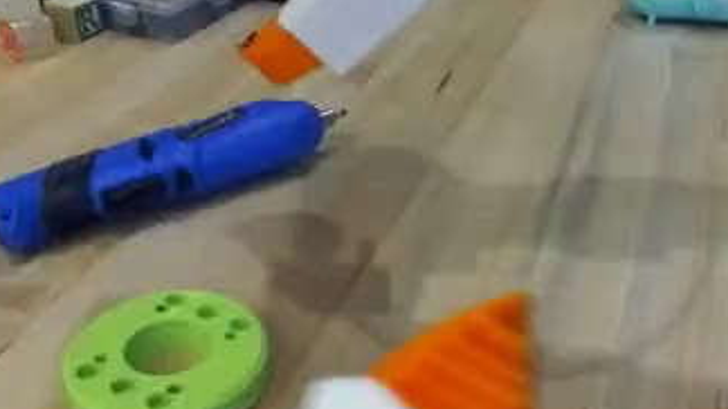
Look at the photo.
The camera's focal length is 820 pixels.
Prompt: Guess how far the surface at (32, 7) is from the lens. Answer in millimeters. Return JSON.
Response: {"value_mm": 676}

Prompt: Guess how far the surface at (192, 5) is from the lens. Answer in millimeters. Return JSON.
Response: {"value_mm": 732}

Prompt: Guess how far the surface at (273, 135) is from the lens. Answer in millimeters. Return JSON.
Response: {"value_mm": 525}

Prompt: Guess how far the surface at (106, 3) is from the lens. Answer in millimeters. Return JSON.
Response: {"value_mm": 730}

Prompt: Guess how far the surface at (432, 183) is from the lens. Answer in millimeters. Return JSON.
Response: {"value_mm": 545}

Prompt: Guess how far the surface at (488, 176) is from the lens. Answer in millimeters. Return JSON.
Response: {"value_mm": 555}

